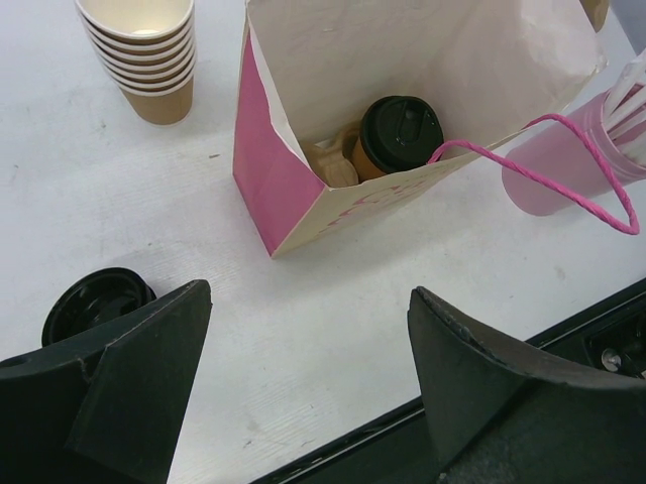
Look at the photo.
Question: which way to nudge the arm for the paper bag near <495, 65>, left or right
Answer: right

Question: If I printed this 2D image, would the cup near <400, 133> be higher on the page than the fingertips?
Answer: yes

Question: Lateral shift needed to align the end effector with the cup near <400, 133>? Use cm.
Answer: right by 8

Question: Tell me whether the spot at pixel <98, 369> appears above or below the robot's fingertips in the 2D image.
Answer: below

